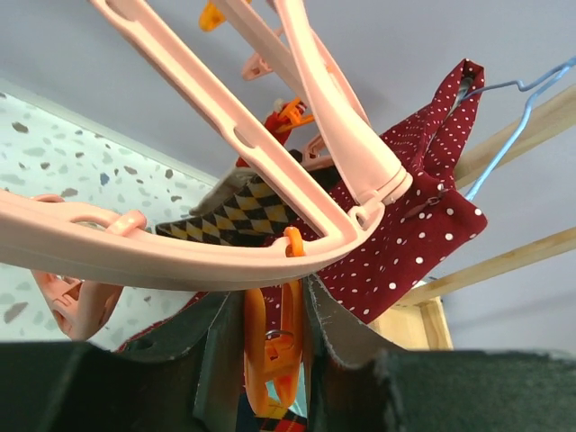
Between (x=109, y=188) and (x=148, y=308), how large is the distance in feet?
0.618

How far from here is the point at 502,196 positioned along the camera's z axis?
66.1 centimetres

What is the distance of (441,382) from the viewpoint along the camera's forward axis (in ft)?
0.102

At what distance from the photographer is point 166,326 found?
85 mm

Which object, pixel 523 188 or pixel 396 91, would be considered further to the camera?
pixel 523 188

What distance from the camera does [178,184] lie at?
0.595m

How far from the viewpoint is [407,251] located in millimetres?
191

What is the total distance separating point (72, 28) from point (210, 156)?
0.258 metres

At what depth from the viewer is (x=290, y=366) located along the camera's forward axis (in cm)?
12.4

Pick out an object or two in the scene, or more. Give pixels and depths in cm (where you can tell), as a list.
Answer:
- dark argyle sock (241, 211)
- round salmon-pink plastic ring hanger (180, 261)
- small orange plastic clip (270, 360): 12.4 cm

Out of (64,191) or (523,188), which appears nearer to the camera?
(64,191)

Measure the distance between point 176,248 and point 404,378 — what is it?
0.241 ft

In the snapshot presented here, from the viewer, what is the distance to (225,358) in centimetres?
9.2

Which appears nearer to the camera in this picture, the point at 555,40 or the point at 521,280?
the point at 555,40

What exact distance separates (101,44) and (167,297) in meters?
0.353

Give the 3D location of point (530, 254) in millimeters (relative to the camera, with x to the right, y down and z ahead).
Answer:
(377, 56, 552)

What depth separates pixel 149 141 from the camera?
0.592 m

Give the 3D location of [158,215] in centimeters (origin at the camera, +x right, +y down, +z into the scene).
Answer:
(-21.1, -0.5, 54.7)
